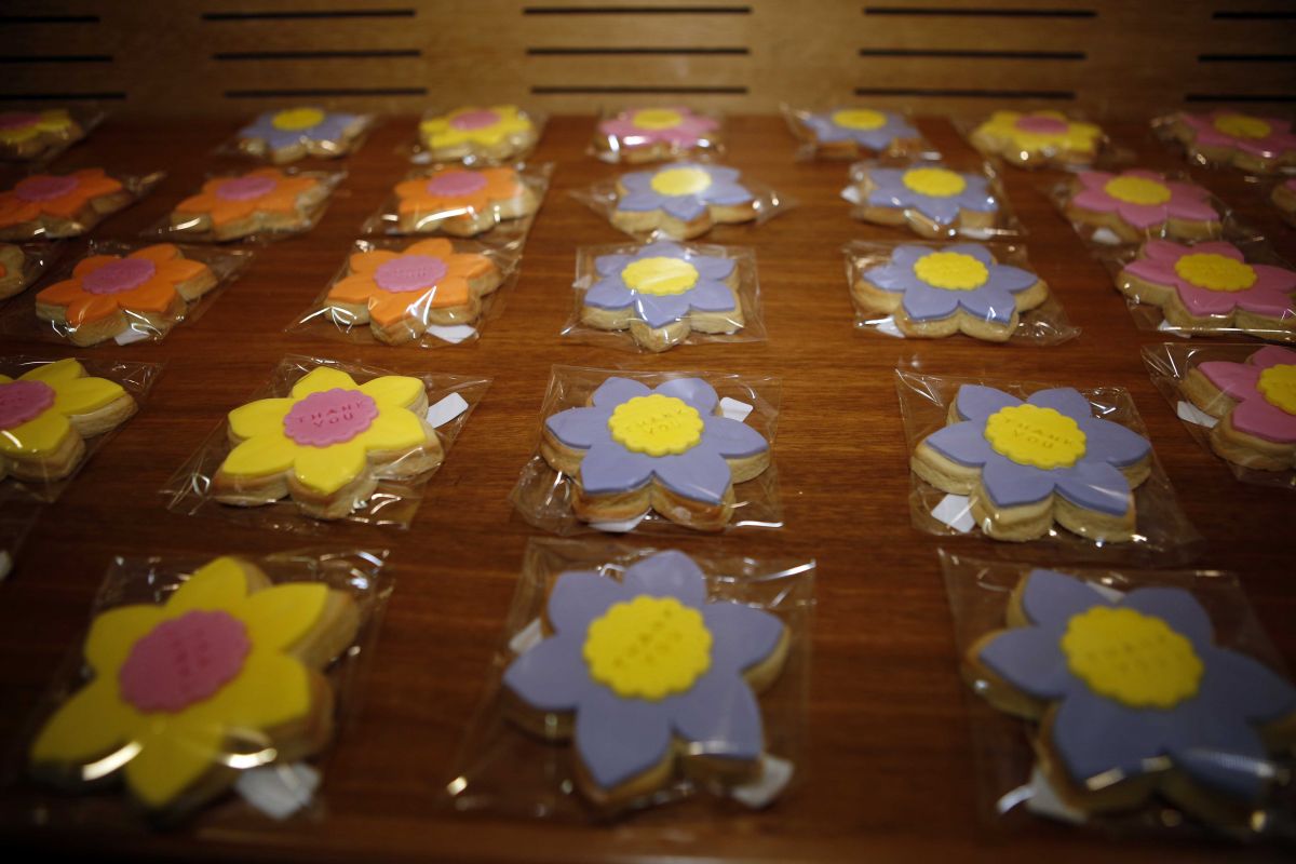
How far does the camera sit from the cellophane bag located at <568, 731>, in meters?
0.266 meters

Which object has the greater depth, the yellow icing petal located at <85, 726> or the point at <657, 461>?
The point at <657, 461>

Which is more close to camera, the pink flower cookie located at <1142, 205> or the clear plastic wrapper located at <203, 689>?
The clear plastic wrapper

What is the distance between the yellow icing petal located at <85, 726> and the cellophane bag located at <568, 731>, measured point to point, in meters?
0.122 meters

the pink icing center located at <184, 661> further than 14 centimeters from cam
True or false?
True

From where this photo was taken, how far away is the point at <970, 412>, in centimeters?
34.5 centimeters

